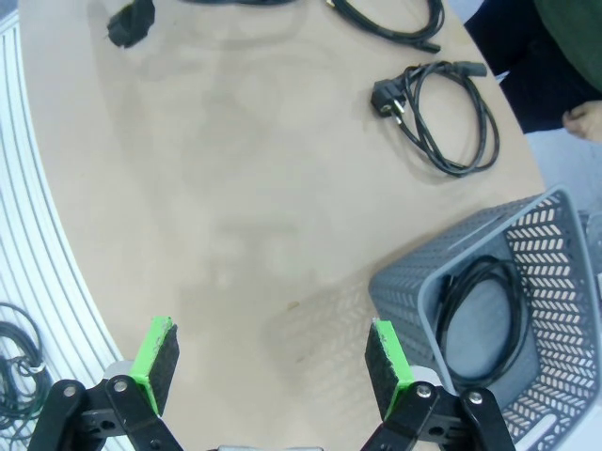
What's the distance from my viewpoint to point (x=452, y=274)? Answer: 37.6 cm.
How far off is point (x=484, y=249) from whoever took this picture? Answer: 38.7 cm or so.
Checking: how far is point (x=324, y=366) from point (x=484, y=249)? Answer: Close to 24.2 cm.
